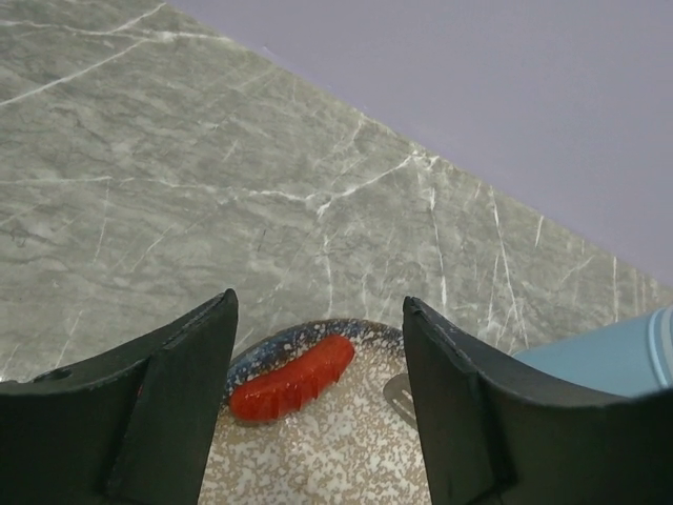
Roughly how long would you say the red sausage is? A rough figure will do.
9 cm
how wide would u say the red sausage is
A rough figure will do.
3 cm
At what distance from the camera does the bare speckled plate at pixel (344, 449) appear? A rough figure will do.
28 cm
What distance is there between the blue cup at pixel (623, 358) and the red sausage at pixel (277, 394)? A rough figure will do.
25 cm
